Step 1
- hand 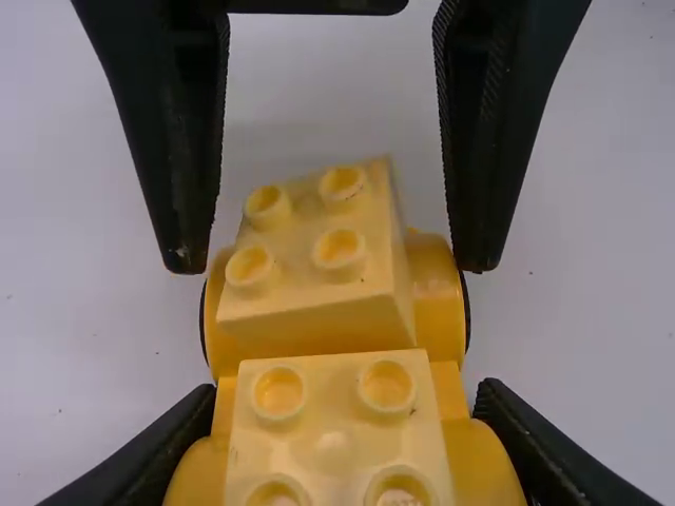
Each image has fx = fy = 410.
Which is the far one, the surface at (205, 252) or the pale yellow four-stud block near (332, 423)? surface at (205, 252)
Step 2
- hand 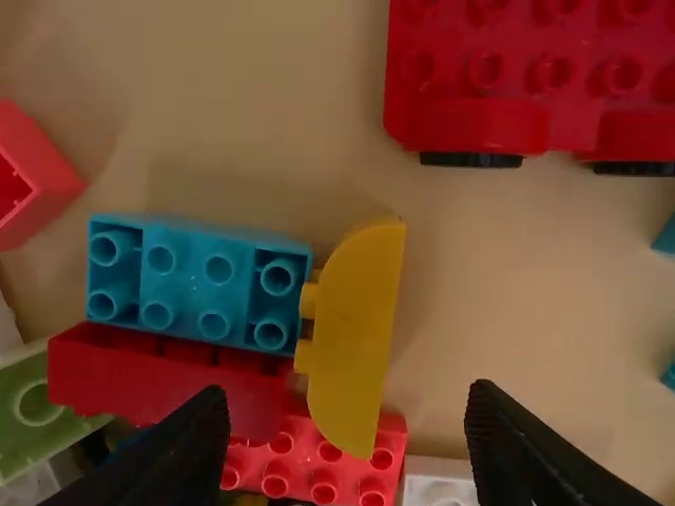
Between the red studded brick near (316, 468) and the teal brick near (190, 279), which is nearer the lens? teal brick
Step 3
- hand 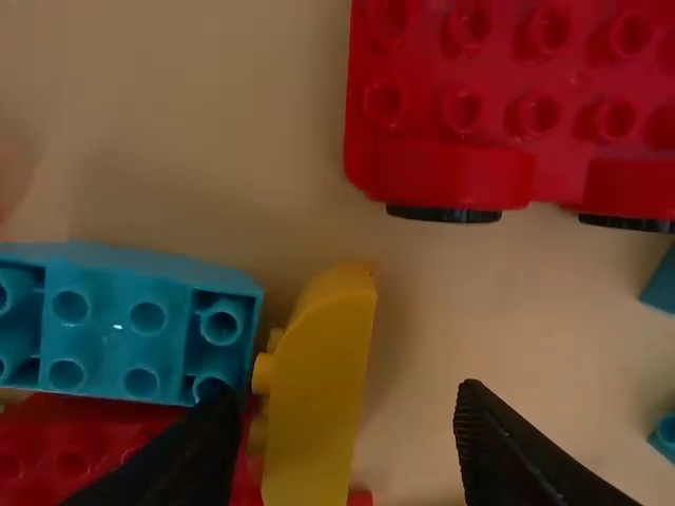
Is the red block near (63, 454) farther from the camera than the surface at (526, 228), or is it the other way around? surface at (526, 228)
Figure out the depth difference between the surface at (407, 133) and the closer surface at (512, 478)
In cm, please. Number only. 2.3
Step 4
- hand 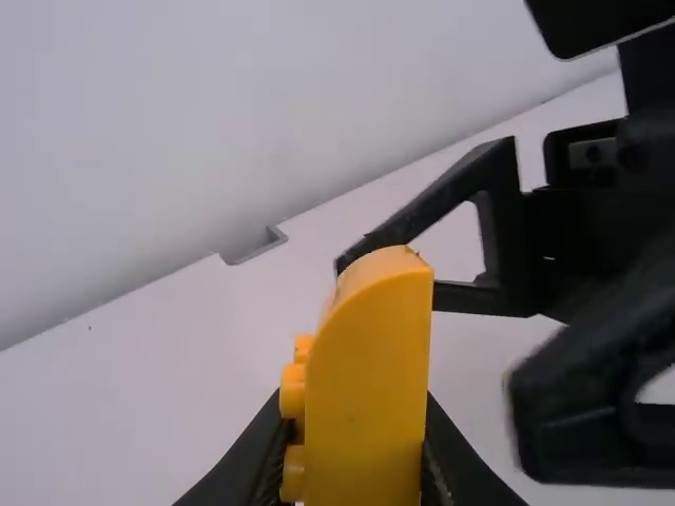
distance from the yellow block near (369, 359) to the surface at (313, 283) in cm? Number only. 30.5
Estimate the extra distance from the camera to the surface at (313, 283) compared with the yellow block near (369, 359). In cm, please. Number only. 30.3
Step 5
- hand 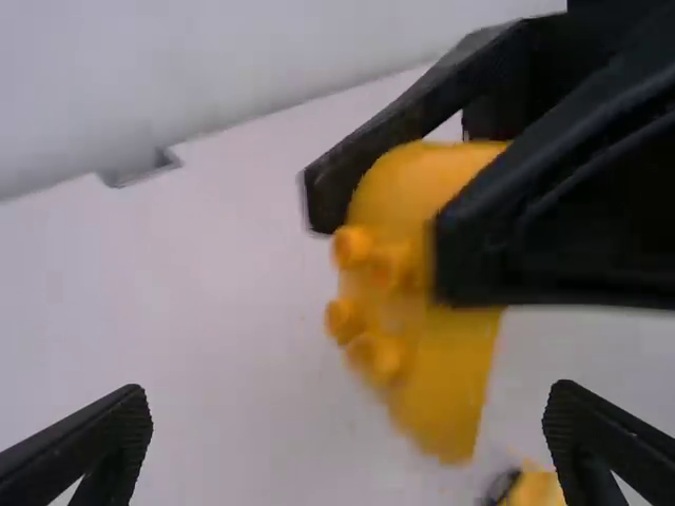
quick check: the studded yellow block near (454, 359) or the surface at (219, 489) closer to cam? studded yellow block near (454, 359)
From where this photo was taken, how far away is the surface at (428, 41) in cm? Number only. 62.1
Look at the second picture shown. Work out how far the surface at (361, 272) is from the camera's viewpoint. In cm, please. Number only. 10.4
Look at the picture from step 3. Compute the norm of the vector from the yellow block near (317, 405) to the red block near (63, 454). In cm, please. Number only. 6.0
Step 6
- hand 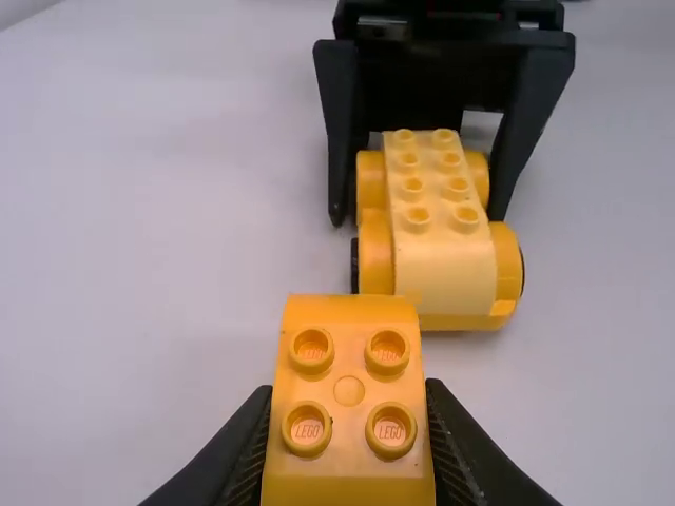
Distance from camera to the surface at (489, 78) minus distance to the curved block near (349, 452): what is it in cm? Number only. 11.3
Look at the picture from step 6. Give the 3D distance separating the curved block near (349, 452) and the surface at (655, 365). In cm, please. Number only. 12.8
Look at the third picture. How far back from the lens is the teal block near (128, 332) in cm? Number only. 8.9
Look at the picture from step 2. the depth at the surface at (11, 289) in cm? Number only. 14.5
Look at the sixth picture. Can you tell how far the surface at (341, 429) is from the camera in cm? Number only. 8.1
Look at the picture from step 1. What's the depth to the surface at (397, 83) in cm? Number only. 20.0
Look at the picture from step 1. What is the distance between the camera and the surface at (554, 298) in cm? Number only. 12.1
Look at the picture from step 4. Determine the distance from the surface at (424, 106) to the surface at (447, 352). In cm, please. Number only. 33.5
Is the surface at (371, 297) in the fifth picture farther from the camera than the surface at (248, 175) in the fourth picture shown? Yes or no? No.
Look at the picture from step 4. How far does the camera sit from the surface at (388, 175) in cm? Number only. 51.0
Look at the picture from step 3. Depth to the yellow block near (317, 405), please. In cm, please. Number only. 8.7
